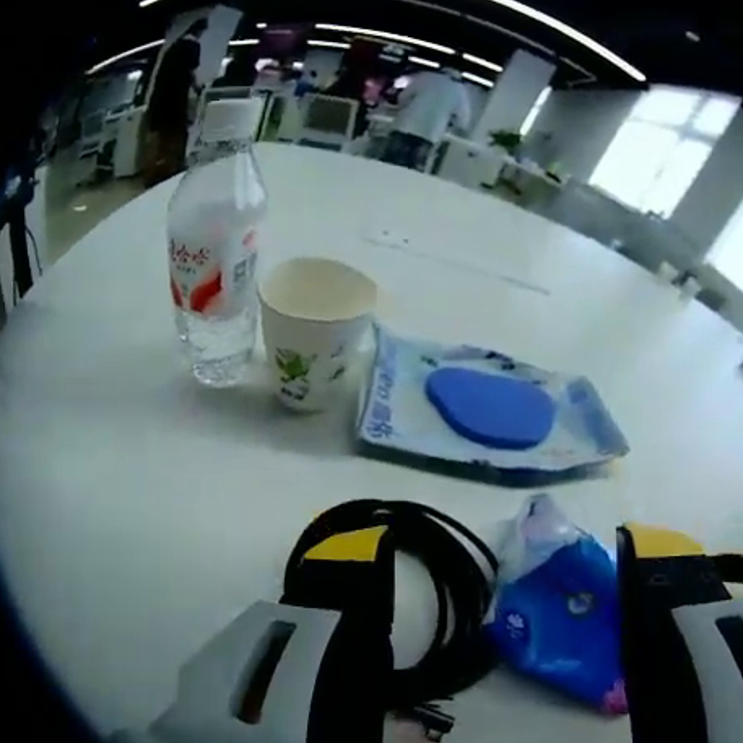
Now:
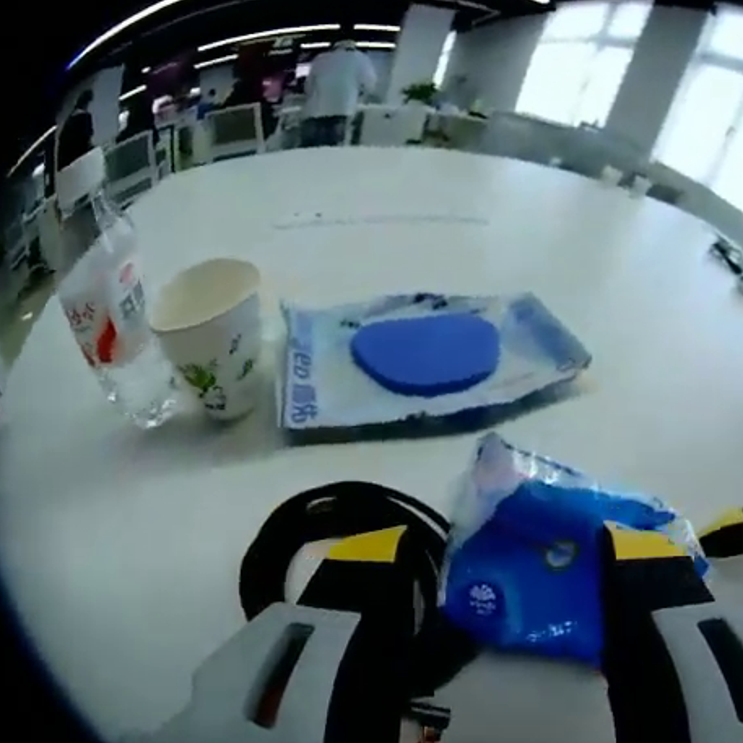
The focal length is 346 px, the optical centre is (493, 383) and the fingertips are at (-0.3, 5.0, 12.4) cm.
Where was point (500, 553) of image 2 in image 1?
[533, 592]
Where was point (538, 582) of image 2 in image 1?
[559, 621]
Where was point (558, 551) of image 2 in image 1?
[578, 600]
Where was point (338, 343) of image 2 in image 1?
[418, 376]
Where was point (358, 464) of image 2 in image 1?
[420, 489]
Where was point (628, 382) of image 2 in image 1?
[653, 476]
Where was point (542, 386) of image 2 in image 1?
[582, 463]
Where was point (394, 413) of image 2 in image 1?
[459, 454]
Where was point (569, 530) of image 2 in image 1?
[592, 584]
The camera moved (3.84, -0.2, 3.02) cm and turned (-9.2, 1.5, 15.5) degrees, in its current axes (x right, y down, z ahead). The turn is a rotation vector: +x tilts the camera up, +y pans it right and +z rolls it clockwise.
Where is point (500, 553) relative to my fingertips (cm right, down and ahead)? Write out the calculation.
In image 1: (533, 592)
Lens distortion: too large to triangulate
Depth by eye ≈ 12.6 cm
Right of the camera ≈ 0.2 cm
Down from the camera ≈ 6.7 cm
Offset = (right, down, depth) - fingertips = (0.2, 6.7, 12.6) - (-0.3, 5.0, 12.4) = (0.5, 1.7, 0.2) cm
Is that point where the fingertips would close? maybe
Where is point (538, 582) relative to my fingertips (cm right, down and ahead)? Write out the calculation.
In image 1: (559, 621)
Lens distortion: too large to triangulate
Depth by eye ≈ 13.2 cm
Right of the camera ≈ 2.0 cm
Down from the camera ≈ 8.7 cm
Offset = (right, down, depth) - fingertips = (2.0, 8.7, 13.2) - (-0.3, 5.0, 12.4) = (2.3, 3.7, 0.8) cm
Is that point where the fingertips would close? no
